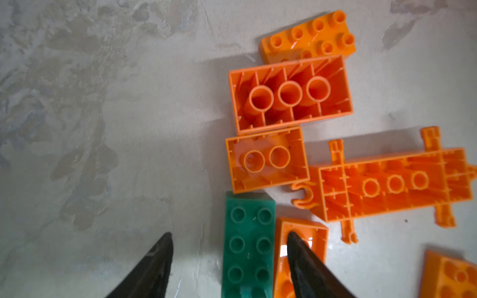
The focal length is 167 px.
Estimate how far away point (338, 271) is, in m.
0.122
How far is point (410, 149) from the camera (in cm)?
12.8
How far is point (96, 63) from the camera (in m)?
0.125
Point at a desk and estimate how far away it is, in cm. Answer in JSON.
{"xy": [103, 129], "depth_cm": 12.3}
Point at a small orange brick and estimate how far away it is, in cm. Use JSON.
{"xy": [267, 160], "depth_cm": 10.6}
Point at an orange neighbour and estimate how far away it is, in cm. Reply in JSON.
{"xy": [319, 240], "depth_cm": 11.2}
